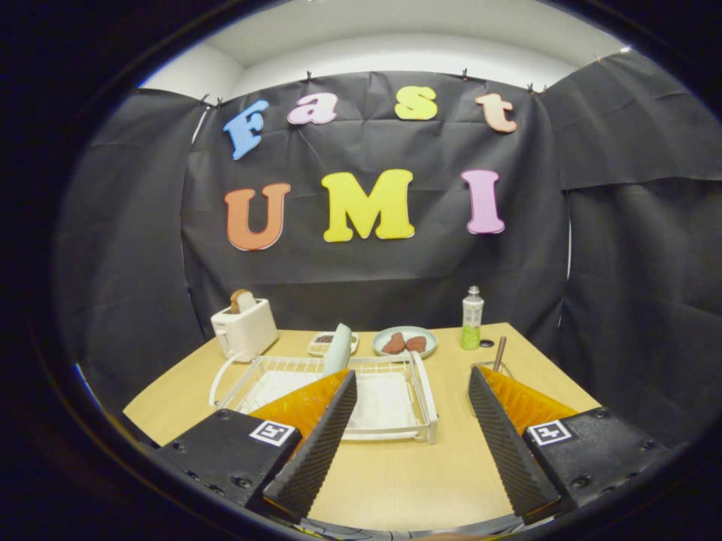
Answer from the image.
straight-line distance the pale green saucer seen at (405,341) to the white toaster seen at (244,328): 47 centimeters.
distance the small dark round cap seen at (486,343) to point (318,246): 67 centimeters.
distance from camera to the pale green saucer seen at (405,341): 68 centimeters.
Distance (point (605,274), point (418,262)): 72 centimeters.
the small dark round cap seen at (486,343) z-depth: 61 centimeters.
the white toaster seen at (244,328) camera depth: 60 centimeters.
